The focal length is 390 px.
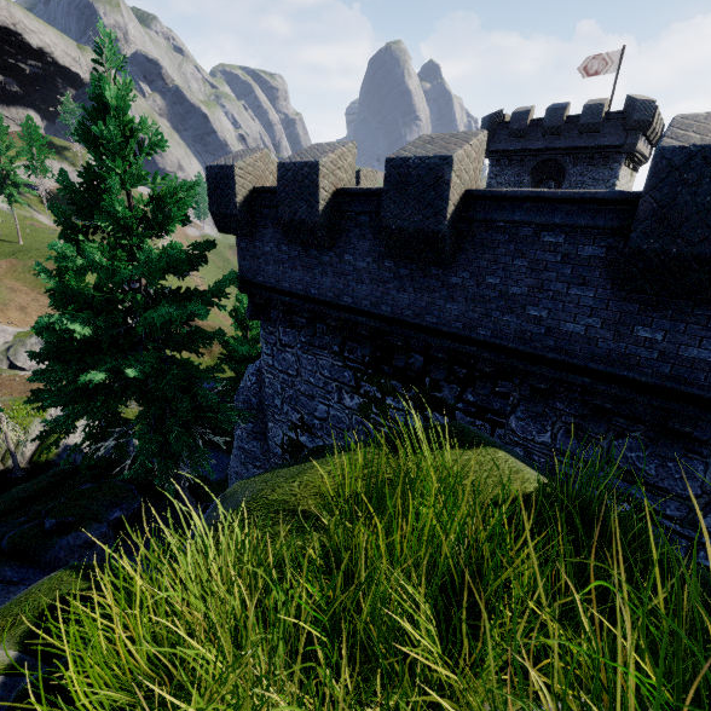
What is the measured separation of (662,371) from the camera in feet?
18.7

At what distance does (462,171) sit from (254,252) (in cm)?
636

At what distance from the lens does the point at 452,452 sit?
13.9ft

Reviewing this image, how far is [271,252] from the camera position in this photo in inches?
408

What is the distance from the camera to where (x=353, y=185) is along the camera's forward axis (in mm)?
8872

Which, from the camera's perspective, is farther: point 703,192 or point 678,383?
point 678,383

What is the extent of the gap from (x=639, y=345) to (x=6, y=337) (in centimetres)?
4606

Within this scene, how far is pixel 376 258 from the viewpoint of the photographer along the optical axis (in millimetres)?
8268

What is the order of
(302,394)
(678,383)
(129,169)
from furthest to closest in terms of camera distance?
(302,394), (129,169), (678,383)

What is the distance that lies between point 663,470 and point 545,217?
4.55 m

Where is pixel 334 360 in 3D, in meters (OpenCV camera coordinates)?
(-0.60, 0.14, 10.69)

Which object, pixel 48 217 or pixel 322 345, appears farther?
pixel 48 217

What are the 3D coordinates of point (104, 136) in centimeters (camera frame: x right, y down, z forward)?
(-544, -476, 812)

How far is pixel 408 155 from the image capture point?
6708mm

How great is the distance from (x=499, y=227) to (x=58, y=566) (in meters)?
13.5

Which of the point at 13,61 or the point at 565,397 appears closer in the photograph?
the point at 565,397

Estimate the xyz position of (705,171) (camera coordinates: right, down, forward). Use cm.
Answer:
(400, -211, 447)

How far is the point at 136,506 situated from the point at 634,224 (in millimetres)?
14877

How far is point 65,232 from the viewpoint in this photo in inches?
362

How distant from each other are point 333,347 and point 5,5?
90.5 meters

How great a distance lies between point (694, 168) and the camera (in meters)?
4.52

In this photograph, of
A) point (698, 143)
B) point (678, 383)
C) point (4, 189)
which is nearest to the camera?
point (698, 143)

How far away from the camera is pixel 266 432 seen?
46.4 feet
